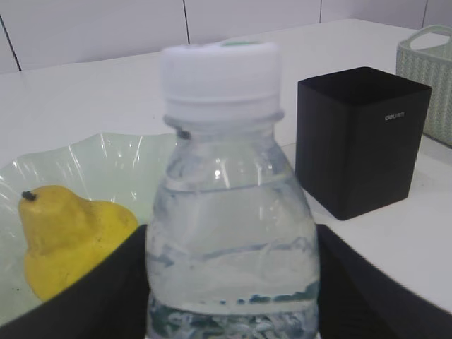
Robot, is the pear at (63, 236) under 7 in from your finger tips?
Yes
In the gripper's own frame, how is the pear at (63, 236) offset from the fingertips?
Left: 3.8 in, down: 1.6 in, forward: 2.7 in
